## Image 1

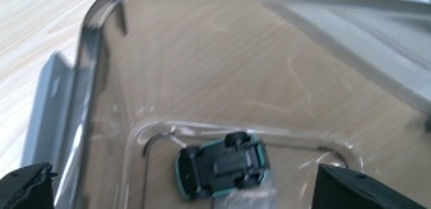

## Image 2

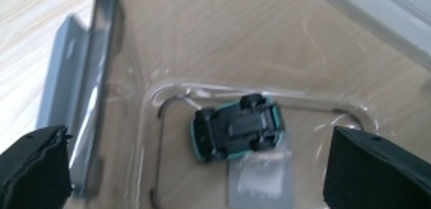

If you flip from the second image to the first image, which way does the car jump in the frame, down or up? down
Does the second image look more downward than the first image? yes
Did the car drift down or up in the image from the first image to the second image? up
